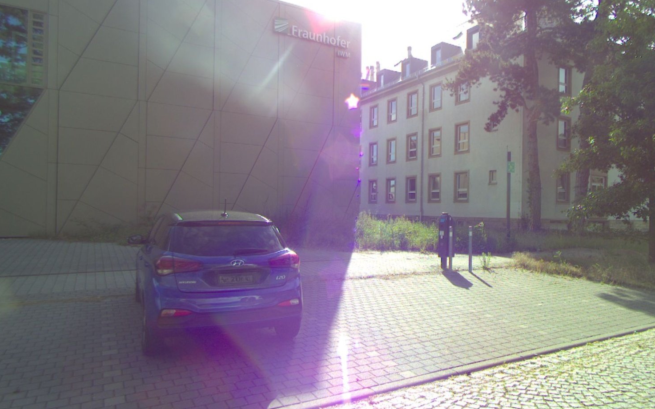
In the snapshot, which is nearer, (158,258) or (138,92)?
(158,258)

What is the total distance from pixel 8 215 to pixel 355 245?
11.5 metres

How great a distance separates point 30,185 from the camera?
50.5 ft

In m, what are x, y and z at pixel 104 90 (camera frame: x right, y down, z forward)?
(-7.99, -3.95, 16.35)

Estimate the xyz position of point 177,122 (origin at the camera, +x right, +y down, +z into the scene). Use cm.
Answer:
(-578, -306, 1748)

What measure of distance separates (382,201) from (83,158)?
27592mm

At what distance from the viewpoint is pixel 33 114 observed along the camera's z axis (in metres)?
15.4

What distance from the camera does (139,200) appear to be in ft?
55.3

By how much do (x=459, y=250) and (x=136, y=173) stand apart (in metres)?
12.0

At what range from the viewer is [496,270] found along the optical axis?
10614 millimetres

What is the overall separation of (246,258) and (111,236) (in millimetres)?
11850

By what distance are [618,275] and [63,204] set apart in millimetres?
17021

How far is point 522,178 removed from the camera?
2678 cm

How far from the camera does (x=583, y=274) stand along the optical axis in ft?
33.2

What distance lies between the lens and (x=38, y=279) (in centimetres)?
826

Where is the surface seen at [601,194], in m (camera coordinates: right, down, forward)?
(7.11, -0.25, 10.90)

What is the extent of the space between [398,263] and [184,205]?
9925 mm

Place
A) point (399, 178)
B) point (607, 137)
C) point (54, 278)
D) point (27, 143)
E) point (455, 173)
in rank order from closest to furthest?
point (54, 278), point (607, 137), point (27, 143), point (455, 173), point (399, 178)

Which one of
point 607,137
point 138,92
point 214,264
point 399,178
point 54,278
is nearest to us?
point 214,264

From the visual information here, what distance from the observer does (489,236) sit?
608 inches

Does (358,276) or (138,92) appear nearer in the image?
(358,276)

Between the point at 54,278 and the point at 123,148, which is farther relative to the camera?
the point at 123,148

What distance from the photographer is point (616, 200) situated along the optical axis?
41.6ft
